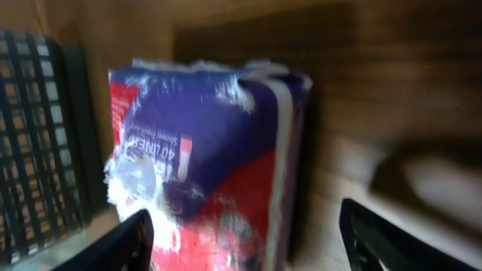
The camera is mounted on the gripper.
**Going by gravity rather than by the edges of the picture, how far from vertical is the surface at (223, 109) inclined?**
about 70°

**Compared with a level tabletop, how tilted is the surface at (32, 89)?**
about 83°

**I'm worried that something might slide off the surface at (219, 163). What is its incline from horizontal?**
about 34°

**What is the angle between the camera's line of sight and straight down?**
about 48°

